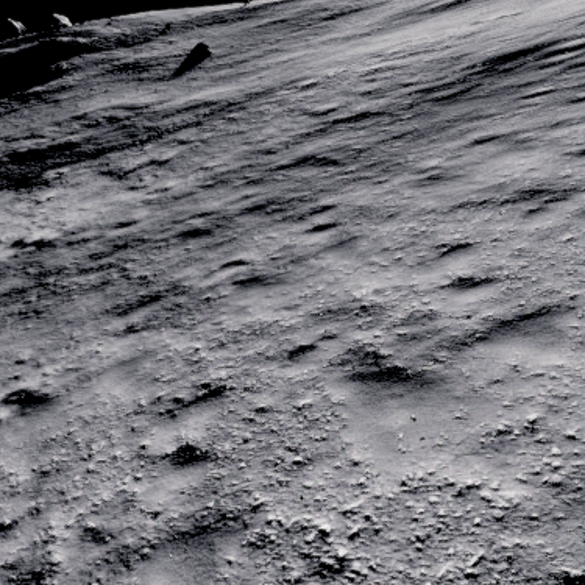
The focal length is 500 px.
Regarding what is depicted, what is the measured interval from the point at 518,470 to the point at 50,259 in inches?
557

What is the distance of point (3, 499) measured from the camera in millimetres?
5986

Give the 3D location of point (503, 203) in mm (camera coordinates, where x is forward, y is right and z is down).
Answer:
(8168, 3398, -1381)

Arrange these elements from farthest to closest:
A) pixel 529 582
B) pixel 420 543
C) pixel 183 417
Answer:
pixel 183 417 > pixel 420 543 > pixel 529 582

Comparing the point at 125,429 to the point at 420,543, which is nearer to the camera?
the point at 420,543

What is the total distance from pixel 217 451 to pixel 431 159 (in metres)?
8.41

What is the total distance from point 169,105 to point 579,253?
30.1 metres

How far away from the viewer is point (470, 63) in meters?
18.1

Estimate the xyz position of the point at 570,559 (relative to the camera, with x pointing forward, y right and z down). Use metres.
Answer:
(3.15, 1.89, 1.82)

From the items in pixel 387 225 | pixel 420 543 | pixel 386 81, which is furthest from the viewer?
pixel 386 81

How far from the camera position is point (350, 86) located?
2135 centimetres

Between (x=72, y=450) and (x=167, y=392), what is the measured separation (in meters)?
1.40

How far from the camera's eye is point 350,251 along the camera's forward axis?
8.64 metres

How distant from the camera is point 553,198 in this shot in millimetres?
7710

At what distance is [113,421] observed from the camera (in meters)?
6.64

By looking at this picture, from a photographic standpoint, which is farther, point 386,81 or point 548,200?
point 386,81

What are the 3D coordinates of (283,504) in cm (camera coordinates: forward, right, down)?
(441, -8, 197)

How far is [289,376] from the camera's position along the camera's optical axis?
6121 mm

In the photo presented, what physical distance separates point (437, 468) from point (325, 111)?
17006 mm

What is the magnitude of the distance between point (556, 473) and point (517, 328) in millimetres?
1997

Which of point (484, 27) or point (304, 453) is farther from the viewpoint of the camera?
point (484, 27)

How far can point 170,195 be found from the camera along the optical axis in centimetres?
1653

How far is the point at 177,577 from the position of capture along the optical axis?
13.5 feet
